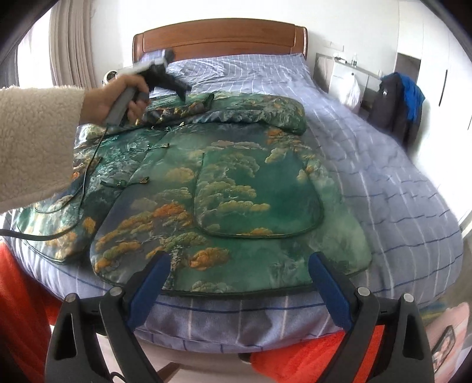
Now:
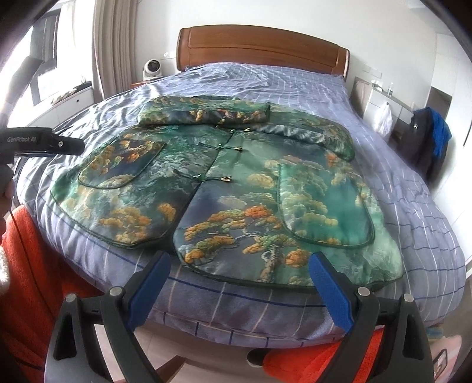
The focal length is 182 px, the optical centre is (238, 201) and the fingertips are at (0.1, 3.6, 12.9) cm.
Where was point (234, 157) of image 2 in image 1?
[158, 156]
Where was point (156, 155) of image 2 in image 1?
[92, 171]
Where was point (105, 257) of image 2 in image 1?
[58, 275]
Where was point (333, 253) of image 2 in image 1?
[261, 247]
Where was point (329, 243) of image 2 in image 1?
[254, 234]
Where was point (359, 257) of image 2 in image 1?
[301, 247]
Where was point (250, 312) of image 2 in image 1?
[177, 320]
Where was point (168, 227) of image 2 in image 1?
[88, 239]
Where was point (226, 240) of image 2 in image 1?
[132, 246]
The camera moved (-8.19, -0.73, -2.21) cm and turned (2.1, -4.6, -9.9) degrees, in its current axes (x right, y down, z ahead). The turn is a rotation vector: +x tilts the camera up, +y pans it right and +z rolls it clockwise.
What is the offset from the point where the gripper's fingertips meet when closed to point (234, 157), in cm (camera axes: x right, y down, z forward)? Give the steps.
Same point in image 1: (158, 156)
Lens distortion: too large to triangulate
Estimated depth ~ 28.5 cm
Right of the camera = (x - centre x) * depth / focal length = (234 - 238) * 28.5 / 182 = -0.6 cm
Down from the camera = (y - centre y) * depth / focal length = (157 - 201) * 28.5 / 182 = -6.9 cm
From the fingertips = (right, down, depth) - fingertips = (-0.6, -6.9, 28.5) - (0.1, 3.6, 12.9) = (-0.7, -10.5, 15.6) cm
Between the fingers? no
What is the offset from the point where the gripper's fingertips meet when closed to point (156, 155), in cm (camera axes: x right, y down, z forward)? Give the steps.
Same point in image 1: (92, 171)
Lens distortion: too large to triangulate
Estimated depth ~ 27.3 cm
Right of the camera ~ -13.8 cm
Down from the camera ~ -7.6 cm
From the fingertips = (right, down, depth) - fingertips = (-13.8, -7.6, 27.3) - (0.1, 3.6, 12.9) = (-13.9, -11.2, 14.4) cm
Between the fingers? no
